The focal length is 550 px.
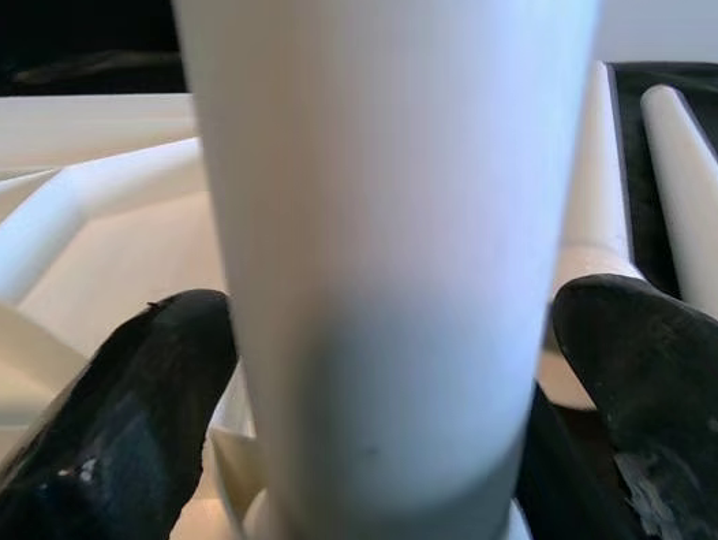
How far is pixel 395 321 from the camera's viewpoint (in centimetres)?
5.5

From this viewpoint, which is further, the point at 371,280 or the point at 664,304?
the point at 664,304

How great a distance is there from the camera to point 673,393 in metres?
0.071

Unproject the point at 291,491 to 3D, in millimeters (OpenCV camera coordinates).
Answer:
(-8, 28, 70)

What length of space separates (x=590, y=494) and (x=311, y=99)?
0.054 m

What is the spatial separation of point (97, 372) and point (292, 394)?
0.080ft

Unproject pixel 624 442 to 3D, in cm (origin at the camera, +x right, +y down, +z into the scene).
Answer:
(3.7, 2.4, 7.7)

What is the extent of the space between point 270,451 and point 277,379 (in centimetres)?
1.2

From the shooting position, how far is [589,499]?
64mm

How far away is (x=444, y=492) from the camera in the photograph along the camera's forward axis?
0.062 m

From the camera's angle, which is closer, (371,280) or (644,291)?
(371,280)

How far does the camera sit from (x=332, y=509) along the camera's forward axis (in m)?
0.065

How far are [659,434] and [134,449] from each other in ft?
0.214

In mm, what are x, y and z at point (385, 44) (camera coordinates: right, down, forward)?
(2, -21, 50)

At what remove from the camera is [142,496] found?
0.064 metres

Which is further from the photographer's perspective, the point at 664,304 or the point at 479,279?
the point at 664,304

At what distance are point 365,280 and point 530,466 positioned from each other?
33 mm

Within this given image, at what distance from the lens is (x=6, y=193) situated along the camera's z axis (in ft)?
0.803

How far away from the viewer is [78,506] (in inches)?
2.27

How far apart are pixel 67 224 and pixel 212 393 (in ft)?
0.707

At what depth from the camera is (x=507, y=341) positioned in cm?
6.5
